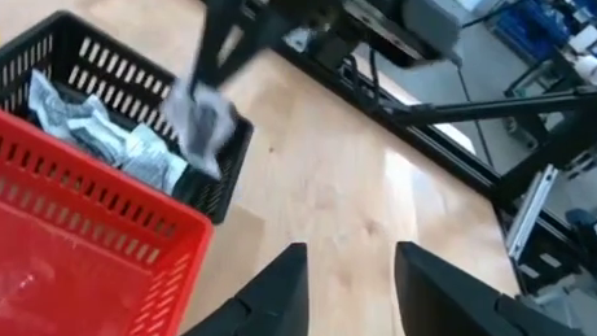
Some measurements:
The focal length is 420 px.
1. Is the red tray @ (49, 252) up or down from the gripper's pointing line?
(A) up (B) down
(B)
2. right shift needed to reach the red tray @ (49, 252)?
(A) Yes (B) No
(B)
